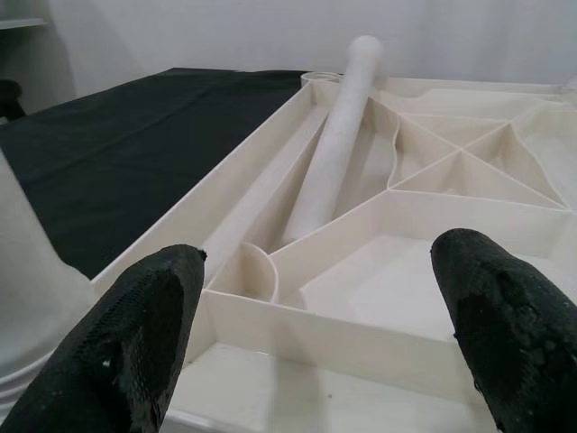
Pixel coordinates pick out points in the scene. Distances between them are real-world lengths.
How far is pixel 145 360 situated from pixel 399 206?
0.184 metres

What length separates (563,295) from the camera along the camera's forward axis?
6.8 cm

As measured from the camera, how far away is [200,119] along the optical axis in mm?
520

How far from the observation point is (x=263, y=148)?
0.310 meters

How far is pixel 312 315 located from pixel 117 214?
0.746 ft

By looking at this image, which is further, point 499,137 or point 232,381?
point 499,137

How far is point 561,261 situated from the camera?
0.641ft

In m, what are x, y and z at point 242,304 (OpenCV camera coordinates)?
(-0.019, 0.039, 0.155)

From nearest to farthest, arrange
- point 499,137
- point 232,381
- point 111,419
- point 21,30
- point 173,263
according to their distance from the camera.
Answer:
point 111,419, point 173,263, point 232,381, point 499,137, point 21,30

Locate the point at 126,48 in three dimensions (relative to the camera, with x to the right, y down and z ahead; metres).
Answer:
(-0.357, -0.363, 0.806)

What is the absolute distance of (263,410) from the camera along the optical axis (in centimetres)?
13.9

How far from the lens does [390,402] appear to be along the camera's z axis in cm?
14.0

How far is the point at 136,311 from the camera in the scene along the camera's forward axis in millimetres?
67

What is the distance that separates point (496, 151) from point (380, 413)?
255mm

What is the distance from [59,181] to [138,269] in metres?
0.348

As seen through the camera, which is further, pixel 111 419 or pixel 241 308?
pixel 241 308

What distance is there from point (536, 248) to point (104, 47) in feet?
2.980

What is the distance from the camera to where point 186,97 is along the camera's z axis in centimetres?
64.1

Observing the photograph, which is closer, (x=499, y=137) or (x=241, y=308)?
(x=241, y=308)

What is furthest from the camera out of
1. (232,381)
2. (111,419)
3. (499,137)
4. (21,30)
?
(21,30)

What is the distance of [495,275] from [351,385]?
97mm

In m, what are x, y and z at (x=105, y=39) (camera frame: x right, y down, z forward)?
(-0.406, -0.383, 0.807)

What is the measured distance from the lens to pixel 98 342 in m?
0.061
